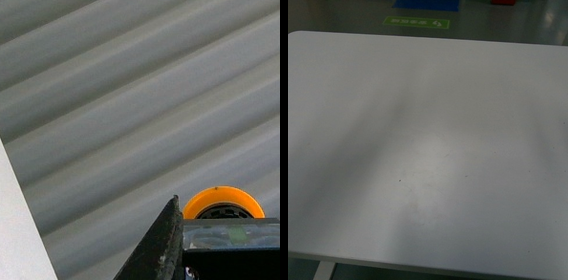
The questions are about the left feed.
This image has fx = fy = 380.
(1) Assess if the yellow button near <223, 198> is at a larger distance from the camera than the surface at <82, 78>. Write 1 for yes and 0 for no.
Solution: 0
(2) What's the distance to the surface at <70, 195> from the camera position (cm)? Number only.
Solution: 94.3
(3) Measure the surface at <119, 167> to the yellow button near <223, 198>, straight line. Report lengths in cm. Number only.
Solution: 79.0
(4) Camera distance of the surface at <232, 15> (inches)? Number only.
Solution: 38.9
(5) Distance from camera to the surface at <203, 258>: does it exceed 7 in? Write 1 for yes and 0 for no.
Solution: 0
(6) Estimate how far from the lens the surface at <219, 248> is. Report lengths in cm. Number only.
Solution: 9.2
